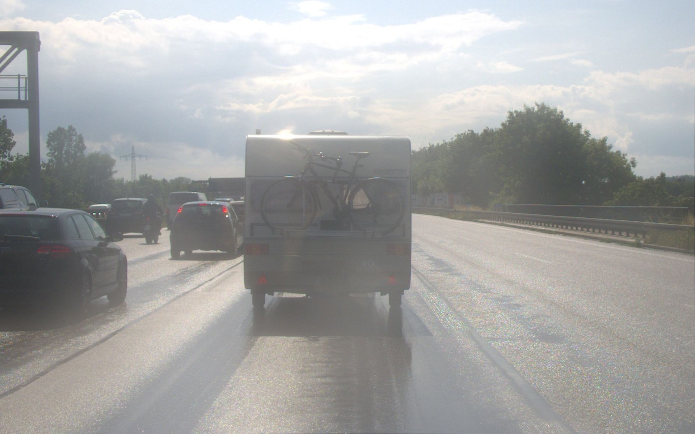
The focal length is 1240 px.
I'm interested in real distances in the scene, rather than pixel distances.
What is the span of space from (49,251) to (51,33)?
35429mm

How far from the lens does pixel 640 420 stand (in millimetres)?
8446

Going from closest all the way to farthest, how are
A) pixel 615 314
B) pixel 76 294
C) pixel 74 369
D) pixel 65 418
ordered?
pixel 65 418, pixel 74 369, pixel 76 294, pixel 615 314

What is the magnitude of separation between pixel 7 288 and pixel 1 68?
34.9 m

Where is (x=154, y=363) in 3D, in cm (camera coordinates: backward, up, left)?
(-1165, -141, 179)

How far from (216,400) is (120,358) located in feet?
9.19

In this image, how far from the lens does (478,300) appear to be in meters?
18.7

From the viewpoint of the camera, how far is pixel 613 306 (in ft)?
58.1

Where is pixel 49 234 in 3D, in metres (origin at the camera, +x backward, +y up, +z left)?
(-15.34, -0.27, 3.66)

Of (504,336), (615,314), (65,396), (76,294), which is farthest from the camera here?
(615,314)

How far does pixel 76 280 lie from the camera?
14.8 m

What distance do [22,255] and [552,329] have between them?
248 inches

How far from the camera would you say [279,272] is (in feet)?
51.0

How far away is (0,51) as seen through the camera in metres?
48.4

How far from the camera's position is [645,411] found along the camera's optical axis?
8.96 m

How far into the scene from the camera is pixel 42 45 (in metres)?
47.7

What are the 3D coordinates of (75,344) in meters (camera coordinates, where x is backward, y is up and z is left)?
(-12.84, -1.36, 2.79)

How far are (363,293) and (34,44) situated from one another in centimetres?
3476

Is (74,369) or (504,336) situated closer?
(74,369)

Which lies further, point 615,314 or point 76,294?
point 615,314

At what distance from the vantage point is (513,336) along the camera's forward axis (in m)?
13.6

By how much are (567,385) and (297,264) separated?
594 centimetres

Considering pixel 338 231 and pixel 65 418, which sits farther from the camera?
pixel 338 231
